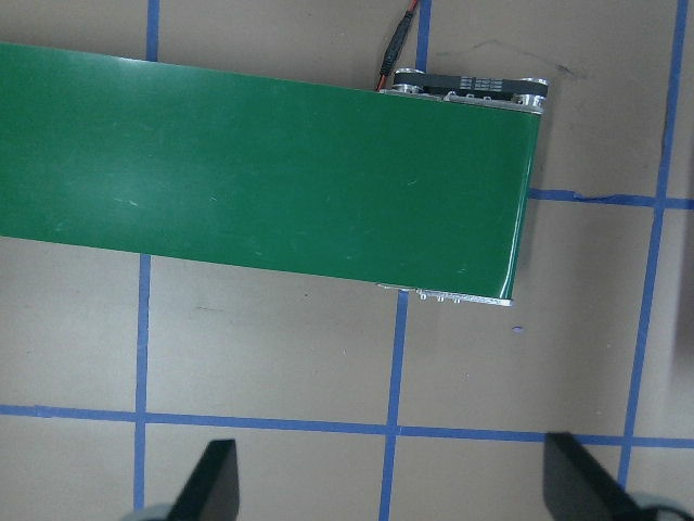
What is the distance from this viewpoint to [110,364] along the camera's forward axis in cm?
47.9

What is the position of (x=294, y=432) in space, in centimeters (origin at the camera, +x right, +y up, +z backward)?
(-5.8, -17.2, -49.2)

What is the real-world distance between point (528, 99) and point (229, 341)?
340 mm

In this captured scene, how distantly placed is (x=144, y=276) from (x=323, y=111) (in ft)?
0.76

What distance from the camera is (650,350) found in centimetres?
49.4

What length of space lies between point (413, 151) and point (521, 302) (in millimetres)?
191

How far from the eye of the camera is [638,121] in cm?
46.8

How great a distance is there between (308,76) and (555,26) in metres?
0.23

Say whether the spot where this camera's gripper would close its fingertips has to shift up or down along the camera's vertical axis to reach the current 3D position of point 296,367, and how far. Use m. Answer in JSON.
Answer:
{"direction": "down", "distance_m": 0.046}

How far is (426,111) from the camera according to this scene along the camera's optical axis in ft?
1.30

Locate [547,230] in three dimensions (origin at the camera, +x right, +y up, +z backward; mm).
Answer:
(184, 25, -478)

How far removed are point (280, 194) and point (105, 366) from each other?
0.25 m

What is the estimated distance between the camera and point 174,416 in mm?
487

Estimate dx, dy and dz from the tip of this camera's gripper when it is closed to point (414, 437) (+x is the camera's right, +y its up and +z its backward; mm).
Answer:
(50, -119, -337)

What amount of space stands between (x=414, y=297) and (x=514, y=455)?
19.1 centimetres

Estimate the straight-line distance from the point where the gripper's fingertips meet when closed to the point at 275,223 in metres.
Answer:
0.27

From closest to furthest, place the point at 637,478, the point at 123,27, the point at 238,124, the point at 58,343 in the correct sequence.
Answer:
the point at 238,124 → the point at 123,27 → the point at 58,343 → the point at 637,478

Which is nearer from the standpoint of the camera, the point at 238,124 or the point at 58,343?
the point at 238,124

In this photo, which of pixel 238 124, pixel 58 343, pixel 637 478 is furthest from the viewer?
pixel 637 478

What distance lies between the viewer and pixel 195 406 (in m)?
0.49

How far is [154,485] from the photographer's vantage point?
49.4cm

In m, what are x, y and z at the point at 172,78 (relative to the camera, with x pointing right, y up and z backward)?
(-0.141, 0.139, -0.390)

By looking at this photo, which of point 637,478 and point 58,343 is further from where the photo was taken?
point 637,478

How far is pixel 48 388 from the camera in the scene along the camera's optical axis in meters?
0.48

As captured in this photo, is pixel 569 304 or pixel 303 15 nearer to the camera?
pixel 303 15

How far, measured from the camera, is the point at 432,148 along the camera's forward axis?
401 mm

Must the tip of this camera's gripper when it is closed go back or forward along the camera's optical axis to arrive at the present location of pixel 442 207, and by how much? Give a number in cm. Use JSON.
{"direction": "forward", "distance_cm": 24.7}
